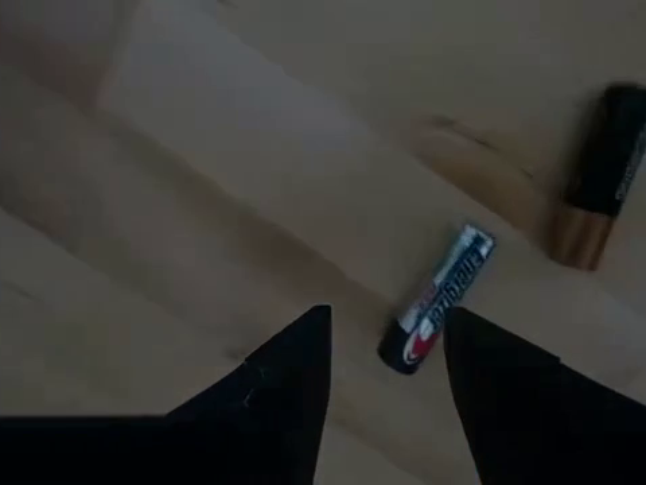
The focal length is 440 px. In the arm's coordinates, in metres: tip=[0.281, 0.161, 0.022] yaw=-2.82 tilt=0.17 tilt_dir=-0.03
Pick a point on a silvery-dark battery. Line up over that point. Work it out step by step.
Silvery-dark battery: pixel (413, 334)
Going straight down, the gripper lands at: (399, 275)
Error right in the image ≈ 0.005 m
Error up in the image ≈ -0.015 m
Image right, in the arm's axes = (cos(yaw), sin(yaw)) = (cos(-2.82), sin(-2.82)) = (-0.949, -0.316)
Image up, in the arm's axes = (-sin(yaw), cos(yaw)) = (0.316, -0.949)
Move = error right × image right + error up × image up = 0.005 × (-0.949, -0.316) + (-0.015) × (0.316, -0.949) = (-0.009, 0.013) m
New position = tip + move = (0.281, 0.161) + (-0.009, 0.013) = (0.272, 0.174) m
Length of the move = √((-0.009)² + 0.013²) = 0.016 m
Lined up before moving (within 0.02 m)? 0.016 < 0.02, so yes
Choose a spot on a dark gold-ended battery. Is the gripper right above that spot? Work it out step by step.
Dark gold-ended battery: pixel (631, 103)
Going straight down, the gripper lands at: (399, 275)
Error right in the image ≈ 0.057 m
Error up in the image ≈ 0.052 m
Image right, in the arm's axes = (cos(yaw), sin(yaw)) = (cos(-2.82), sin(-2.82)) = (-0.949, -0.316)
Image up, in the arm's axes = (-sin(yaw), cos(yaw)) = (0.316, -0.949)
Move = error right × image right + error up × image up = 0.057 × (-0.949, -0.316) + 0.052 × (0.316, -0.949) = (-0.038, -0.067) m
New position = tip + move = (0.281, 0.161) + (-0.038, -0.067) = (0.243, 0.094) m
Length of the move = √((-0.038)² + (-0.067)²) = 0.077 m
Lined up (within 0.02 m)? 0.077 ≥ 0.02, so no
